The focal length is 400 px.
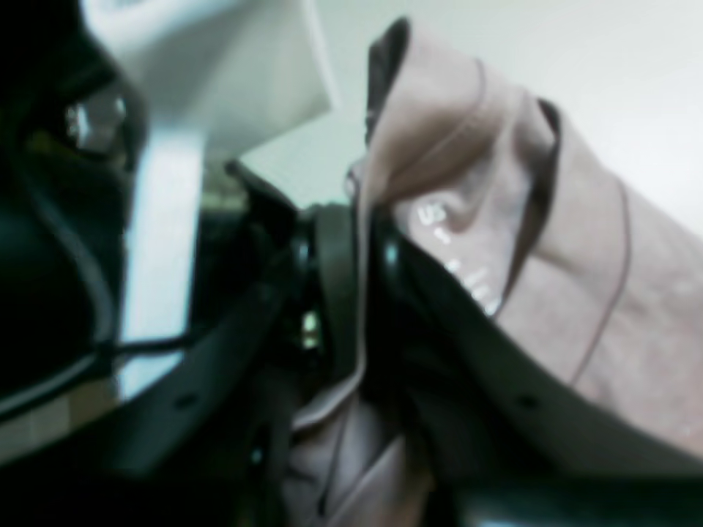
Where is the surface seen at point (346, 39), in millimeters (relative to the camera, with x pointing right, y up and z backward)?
(-2, 112, -200)

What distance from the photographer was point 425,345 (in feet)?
0.251

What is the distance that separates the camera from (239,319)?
78 millimetres

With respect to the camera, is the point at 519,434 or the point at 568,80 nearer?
the point at 519,434

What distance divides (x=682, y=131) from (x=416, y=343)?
0.499ft

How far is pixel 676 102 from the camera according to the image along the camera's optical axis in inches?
6.07

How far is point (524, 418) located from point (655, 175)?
0.484ft

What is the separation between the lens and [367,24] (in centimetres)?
19.8

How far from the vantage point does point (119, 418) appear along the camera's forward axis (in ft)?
0.181

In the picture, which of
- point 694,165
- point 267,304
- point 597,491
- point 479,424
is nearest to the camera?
point 597,491

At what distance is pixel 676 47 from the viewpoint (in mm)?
157

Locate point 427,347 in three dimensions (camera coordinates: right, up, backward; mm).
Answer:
(14, -16, -76)

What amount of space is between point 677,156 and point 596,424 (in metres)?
0.149

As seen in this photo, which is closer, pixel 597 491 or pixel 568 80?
pixel 597 491

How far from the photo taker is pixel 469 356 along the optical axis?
6.6cm

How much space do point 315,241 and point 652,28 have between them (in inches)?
6.76

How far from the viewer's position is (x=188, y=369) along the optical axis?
0.214ft

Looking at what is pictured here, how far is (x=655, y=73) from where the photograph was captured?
6.22 inches

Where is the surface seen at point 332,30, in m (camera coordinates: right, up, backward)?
(-0.009, 0.118, -0.203)

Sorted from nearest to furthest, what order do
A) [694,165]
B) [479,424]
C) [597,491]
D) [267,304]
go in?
[597,491], [479,424], [267,304], [694,165]

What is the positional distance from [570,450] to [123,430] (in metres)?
0.057
